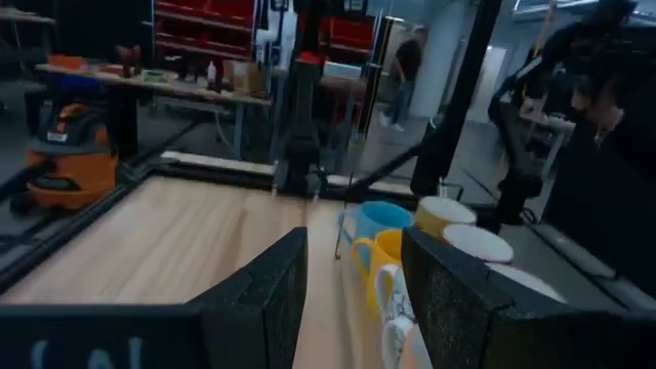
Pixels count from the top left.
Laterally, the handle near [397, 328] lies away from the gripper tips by 0.052 meters to the right.
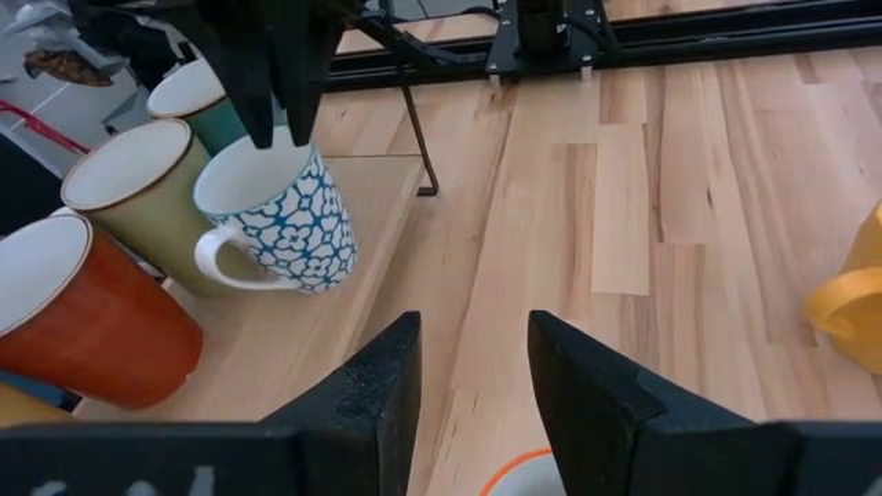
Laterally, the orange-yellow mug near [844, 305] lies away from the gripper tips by 0.194 meters to the right.
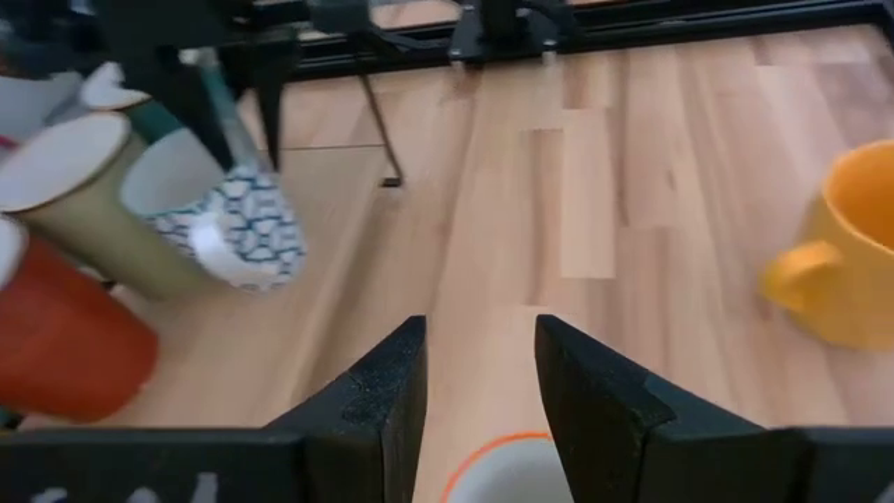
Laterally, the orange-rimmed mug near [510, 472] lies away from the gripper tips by 0.018 meters to the right.
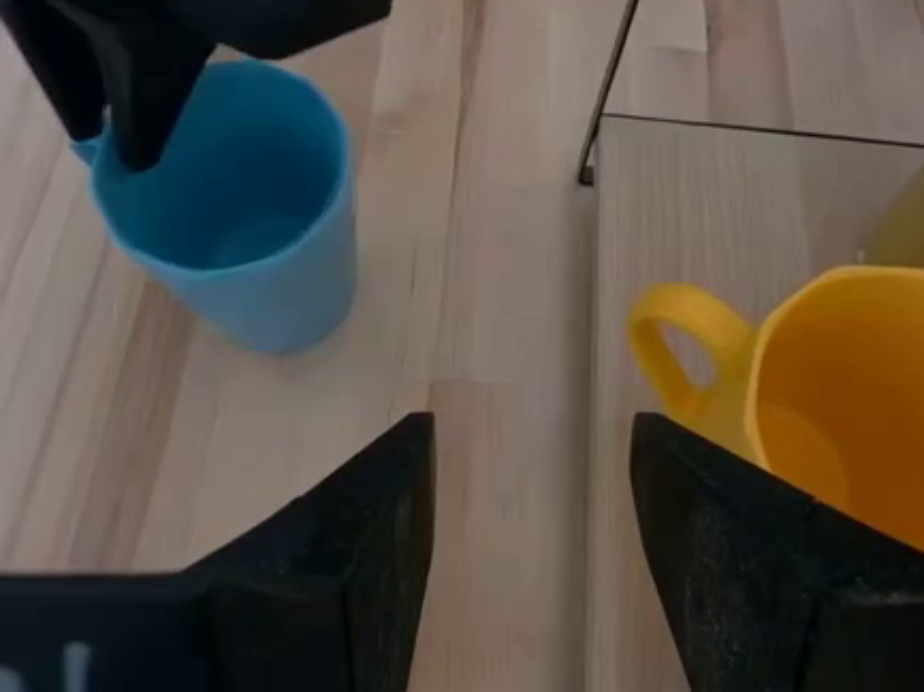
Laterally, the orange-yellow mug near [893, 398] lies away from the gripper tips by 0.119 meters to the right.
